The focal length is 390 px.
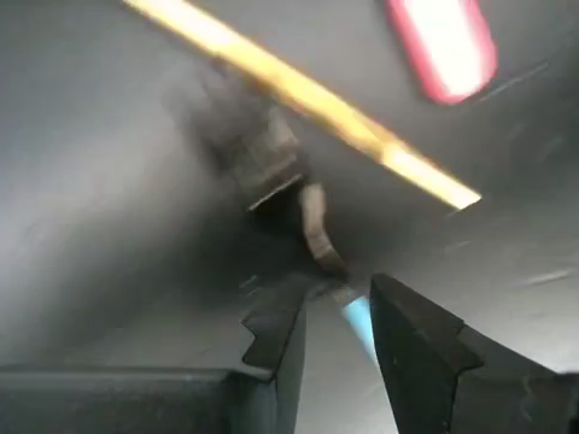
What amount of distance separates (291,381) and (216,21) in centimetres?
9.3

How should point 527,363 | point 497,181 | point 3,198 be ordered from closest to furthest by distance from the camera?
point 527,363, point 3,198, point 497,181

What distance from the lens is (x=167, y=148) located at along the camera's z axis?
110 millimetres

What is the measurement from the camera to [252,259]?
118 millimetres

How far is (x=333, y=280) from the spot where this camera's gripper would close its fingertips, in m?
0.014

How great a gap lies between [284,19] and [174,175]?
0.054m

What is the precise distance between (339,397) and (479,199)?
0.081 meters

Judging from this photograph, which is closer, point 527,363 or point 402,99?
point 527,363

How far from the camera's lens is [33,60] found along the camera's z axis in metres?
0.102

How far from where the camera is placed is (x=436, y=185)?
124 millimetres

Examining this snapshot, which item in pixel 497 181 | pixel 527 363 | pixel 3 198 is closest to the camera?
pixel 527 363

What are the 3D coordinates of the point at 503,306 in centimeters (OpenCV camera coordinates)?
(7.5, 3.2, 13.5)

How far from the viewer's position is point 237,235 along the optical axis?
0.382 ft

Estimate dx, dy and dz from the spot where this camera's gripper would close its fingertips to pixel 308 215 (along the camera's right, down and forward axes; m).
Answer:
(-0.007, -0.021, 0.009)

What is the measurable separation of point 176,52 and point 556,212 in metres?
0.133

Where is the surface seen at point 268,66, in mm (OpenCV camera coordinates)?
(-6, -42, 110)

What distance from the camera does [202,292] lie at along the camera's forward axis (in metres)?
0.117

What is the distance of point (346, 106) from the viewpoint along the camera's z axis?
116 millimetres

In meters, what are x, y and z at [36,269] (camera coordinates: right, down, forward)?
(-0.070, 0.015, 0.110)

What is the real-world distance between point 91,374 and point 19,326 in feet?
0.319

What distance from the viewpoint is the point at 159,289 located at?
116 mm

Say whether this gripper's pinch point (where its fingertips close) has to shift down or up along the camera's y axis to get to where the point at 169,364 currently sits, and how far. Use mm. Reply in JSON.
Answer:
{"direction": "down", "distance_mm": 25}

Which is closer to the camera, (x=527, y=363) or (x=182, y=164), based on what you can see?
(x=527, y=363)

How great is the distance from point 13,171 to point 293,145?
0.076 m

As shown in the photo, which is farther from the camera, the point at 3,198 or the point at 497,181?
the point at 497,181

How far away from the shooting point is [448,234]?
127mm

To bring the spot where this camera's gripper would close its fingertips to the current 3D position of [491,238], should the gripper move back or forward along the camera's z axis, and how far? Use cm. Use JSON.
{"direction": "forward", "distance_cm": 2.1}
